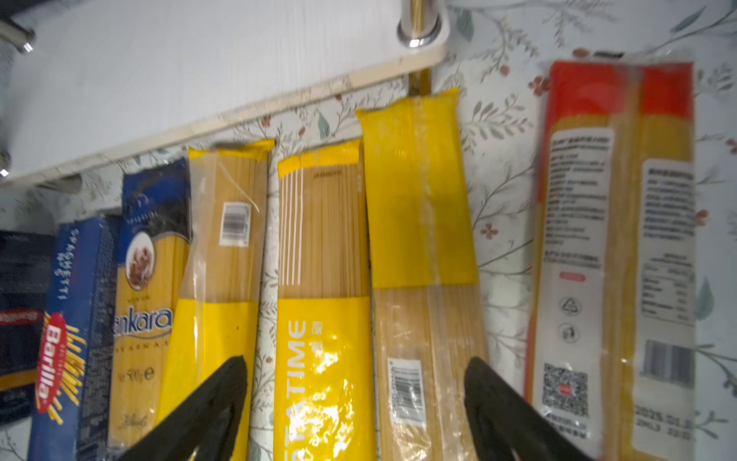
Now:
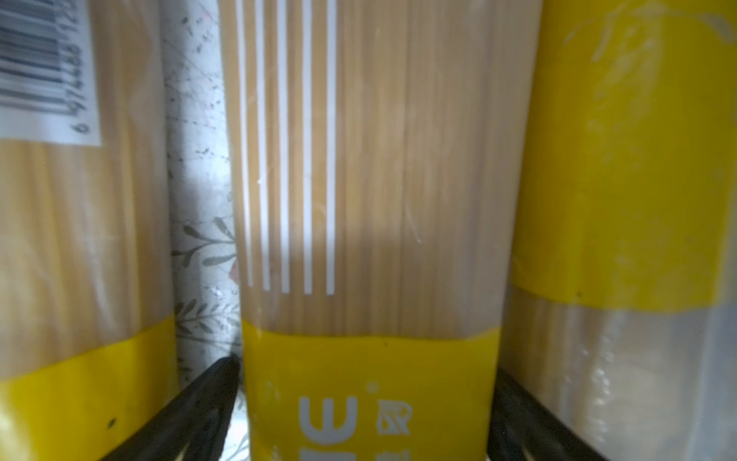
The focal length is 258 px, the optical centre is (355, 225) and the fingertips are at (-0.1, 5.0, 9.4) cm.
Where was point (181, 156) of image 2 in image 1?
[267, 249]
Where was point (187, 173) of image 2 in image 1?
[268, 254]
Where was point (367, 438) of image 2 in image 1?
[308, 336]
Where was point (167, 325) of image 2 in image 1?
[256, 304]
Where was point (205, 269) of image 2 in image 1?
[270, 288]
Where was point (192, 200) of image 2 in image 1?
[269, 263]
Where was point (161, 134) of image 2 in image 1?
[262, 242]
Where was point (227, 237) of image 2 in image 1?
[277, 275]
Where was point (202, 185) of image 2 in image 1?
[272, 258]
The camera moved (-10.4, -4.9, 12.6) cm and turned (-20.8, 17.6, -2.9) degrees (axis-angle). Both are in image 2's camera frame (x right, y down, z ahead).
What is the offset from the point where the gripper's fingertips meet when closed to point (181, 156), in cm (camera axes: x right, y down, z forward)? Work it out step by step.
Match in image 1: (267, 249)
Lens distortion: small, but non-square pixels can throw off triangulation
Depth: about 8.4 cm
Right of the camera = (x - centre x) * depth / focal length = (181 - 355) * 8.4 / 258 = -5.7 cm
Down from the camera = (y - centre y) * depth / focal length = (156 - 225) * 8.4 / 258 = -2.2 cm
Offset = (right, down, depth) - fingertips = (-5.7, -2.2, 8.4) - (-0.1, 5.0, 9.4) = (-5.6, -7.2, -1.0) cm
Between the fingers? no
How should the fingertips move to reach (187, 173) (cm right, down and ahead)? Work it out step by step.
Match in image 1: (268, 254)
Lens distortion: small, but non-square pixels can throw off triangulation
Depth: about 8.5 cm
Right of the camera = (x - centre x) * depth / focal length = (187 - 355) * 8.5 / 258 = -5.5 cm
Down from the camera = (y - centre y) * depth / focal length = (173 - 225) * 8.5 / 258 = -1.7 cm
Offset = (right, down, depth) - fingertips = (-5.5, -1.7, 8.5) - (-0.1, 5.0, 9.4) = (-5.4, -6.7, -0.9) cm
Between the fingers? no
